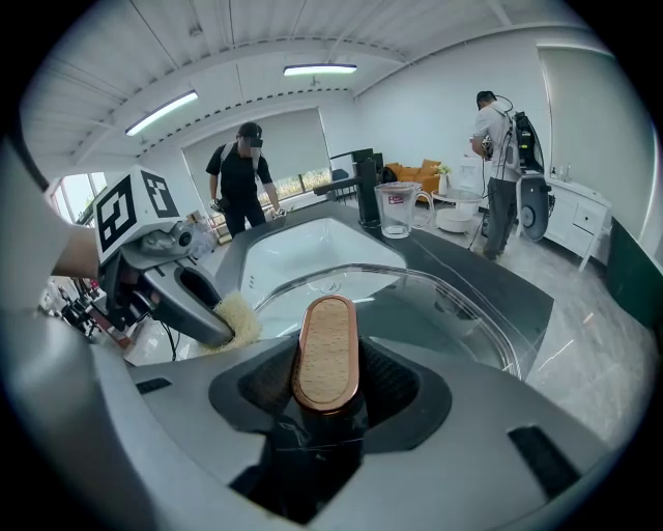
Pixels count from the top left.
- The spot at (352, 199) to the white sink at (301, 244), how far, in meters?
- 3.45 metres
- Is the camera more than 0.1 metres away from the spot at (340, 389)?
- No
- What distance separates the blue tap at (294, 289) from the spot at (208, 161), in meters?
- No blue tap in this image
- I want to know how far the spot at (301, 402) is from the camera. Measure in meters.
- 0.06 metres
- Is there a black tap in this image?
- Yes
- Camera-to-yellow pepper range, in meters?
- Can't see any yellow pepper
